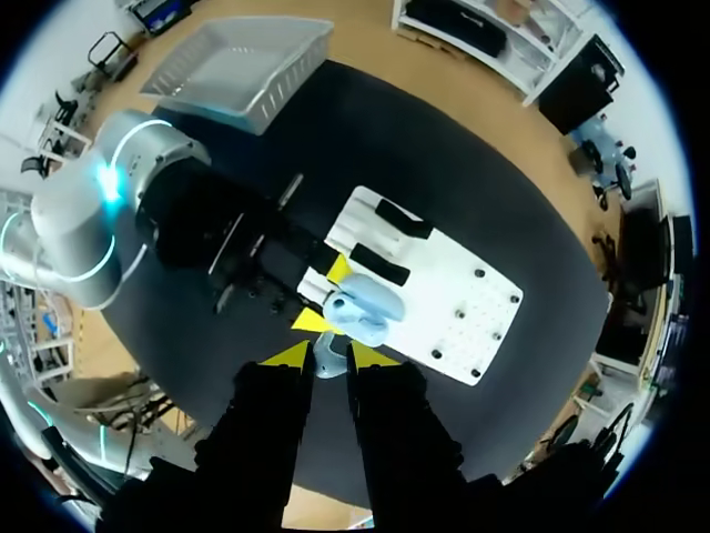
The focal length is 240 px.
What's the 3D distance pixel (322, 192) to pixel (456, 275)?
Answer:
approx. 20.6 centimeters
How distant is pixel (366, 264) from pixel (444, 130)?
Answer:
approx. 24.5 centimeters
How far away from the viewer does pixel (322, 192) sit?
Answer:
approx. 29.5 centimeters
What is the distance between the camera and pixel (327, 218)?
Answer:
approx. 29.4 centimeters
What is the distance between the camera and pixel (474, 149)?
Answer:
approx. 29.5 centimeters
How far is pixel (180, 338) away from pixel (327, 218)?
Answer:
approx. 29.0 centimeters
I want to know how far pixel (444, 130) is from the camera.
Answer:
approx. 29.7 centimeters
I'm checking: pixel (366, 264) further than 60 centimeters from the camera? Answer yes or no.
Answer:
no
